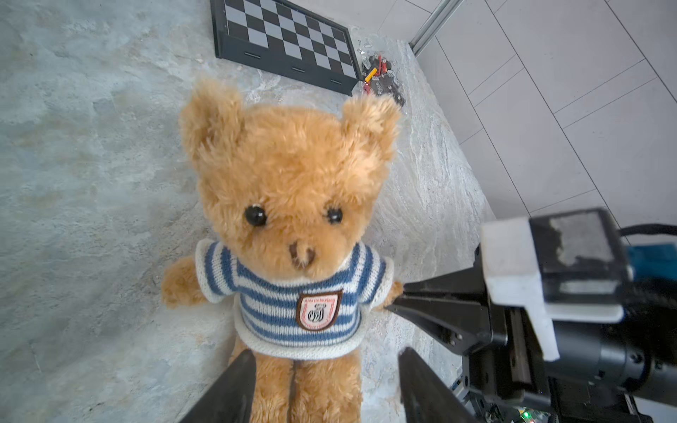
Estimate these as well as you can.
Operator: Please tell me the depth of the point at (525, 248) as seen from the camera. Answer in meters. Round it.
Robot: ~0.10 meters
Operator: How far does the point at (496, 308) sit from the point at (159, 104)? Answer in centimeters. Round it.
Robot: ~39 centimeters
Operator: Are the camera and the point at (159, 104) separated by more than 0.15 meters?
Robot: yes
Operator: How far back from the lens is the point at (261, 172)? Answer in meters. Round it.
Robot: ~0.13 meters
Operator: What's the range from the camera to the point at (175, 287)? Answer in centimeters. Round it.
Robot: ~18 centimeters
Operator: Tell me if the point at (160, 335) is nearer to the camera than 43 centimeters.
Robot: yes
